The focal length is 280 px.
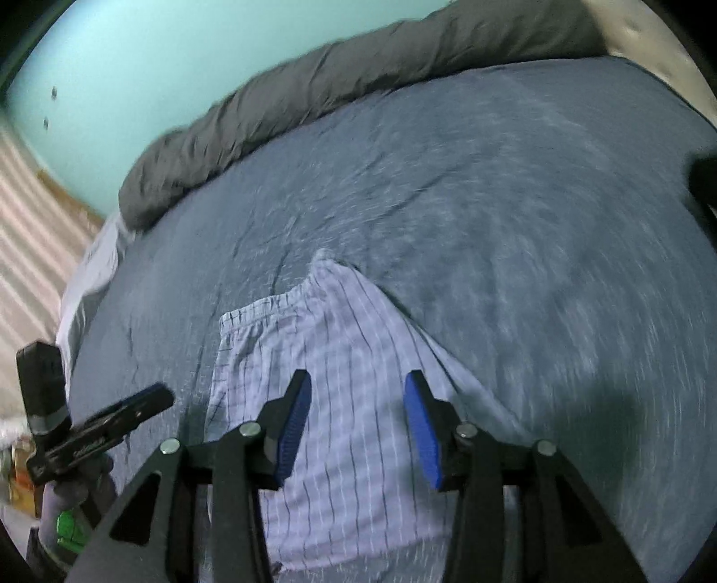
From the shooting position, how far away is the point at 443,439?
7.4cm

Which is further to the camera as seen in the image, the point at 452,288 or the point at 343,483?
the point at 452,288

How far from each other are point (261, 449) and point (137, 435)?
422 mm

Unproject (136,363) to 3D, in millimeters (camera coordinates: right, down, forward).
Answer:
(-419, 108, 393)

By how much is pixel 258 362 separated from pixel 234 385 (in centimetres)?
3.6

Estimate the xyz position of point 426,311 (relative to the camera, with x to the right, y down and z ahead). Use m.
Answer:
(0.054, 0.003, 0.210)

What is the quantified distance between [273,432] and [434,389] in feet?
0.388

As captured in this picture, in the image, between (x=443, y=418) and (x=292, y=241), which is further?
(x=292, y=241)

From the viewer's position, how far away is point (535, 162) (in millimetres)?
235

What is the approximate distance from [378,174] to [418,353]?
0.853ft

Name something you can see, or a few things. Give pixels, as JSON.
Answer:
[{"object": "curtain", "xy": [32, 224]}]

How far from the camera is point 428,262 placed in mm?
233

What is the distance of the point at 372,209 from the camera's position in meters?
0.303

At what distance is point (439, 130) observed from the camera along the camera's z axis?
0.341 meters

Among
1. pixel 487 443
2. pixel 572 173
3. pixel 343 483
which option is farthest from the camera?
pixel 572 173

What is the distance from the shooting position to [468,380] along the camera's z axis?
16.9cm

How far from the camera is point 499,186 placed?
0.240 metres

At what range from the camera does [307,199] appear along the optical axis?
1.249 feet
